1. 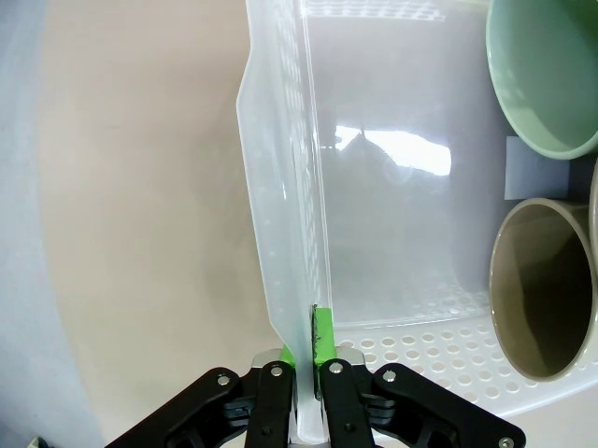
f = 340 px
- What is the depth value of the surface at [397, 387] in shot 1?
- 9.1 centimeters
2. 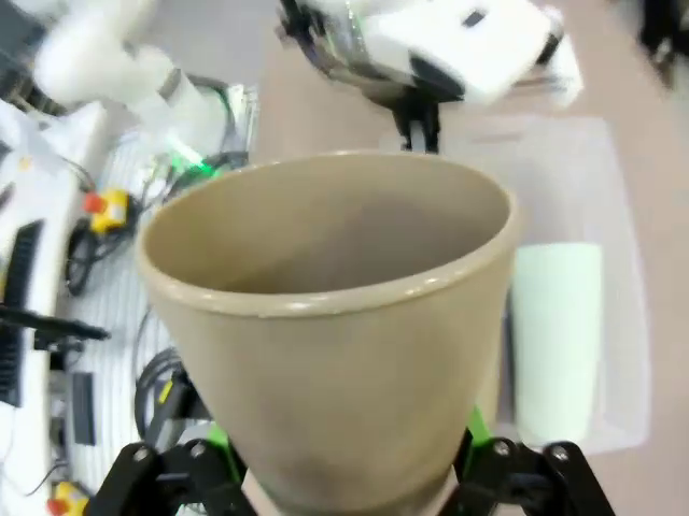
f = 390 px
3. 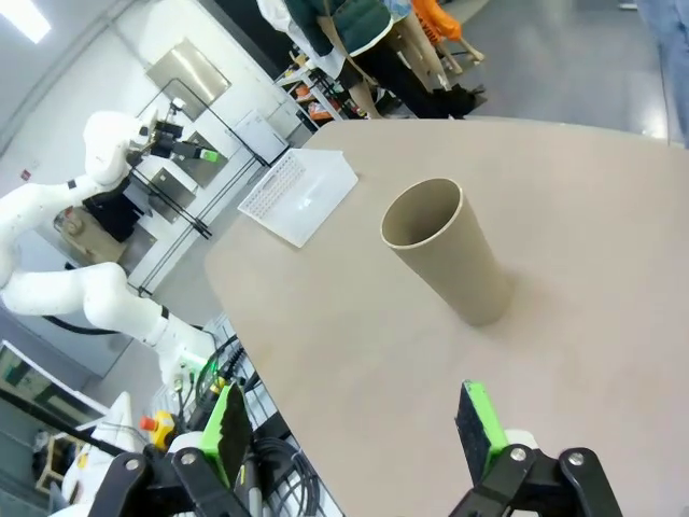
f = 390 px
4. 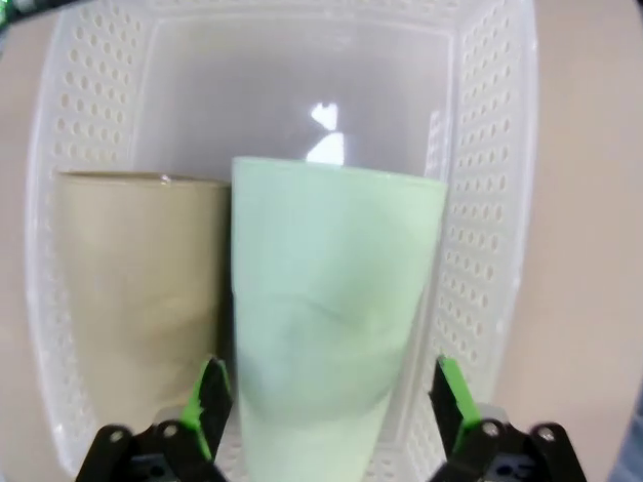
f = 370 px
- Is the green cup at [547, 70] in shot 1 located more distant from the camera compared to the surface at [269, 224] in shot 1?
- yes
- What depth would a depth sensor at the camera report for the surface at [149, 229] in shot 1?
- 18.8 centimeters
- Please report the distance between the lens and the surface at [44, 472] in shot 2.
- 55.7 centimeters
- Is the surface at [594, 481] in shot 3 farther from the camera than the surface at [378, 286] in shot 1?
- no
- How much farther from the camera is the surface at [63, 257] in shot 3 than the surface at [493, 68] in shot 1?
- 291.5 centimeters
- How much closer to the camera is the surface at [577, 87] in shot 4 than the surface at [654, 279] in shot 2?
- 11.1 centimeters
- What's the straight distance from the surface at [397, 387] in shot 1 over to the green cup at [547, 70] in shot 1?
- 16.9 centimeters
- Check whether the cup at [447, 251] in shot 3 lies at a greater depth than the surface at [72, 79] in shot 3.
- no
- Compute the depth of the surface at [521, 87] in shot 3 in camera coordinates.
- 209.1 centimeters
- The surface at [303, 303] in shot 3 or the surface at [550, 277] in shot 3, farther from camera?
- the surface at [303, 303] in shot 3
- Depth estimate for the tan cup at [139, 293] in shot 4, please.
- 12.5 centimeters
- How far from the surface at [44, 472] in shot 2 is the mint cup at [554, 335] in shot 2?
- 91.1 centimeters
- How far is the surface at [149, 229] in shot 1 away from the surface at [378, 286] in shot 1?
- 14.2 centimeters
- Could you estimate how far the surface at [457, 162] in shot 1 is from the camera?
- 17.5 centimeters
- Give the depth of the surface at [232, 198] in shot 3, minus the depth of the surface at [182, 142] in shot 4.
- 384.8 centimeters
